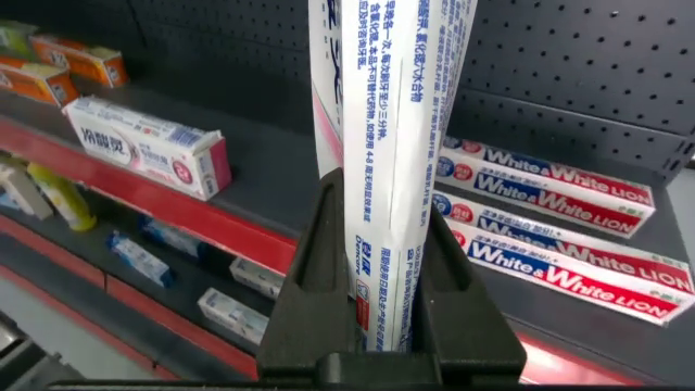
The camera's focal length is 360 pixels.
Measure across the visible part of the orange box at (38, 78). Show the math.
Actual size ≈ 5.4 cm
Endpoints: (34, 98), (42, 64)
Size in pixels = √((42 − 34)² + (98 − 64)²) = 35 px
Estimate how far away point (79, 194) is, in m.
0.88
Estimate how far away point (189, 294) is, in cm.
78.4
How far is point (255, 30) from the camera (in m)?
0.58
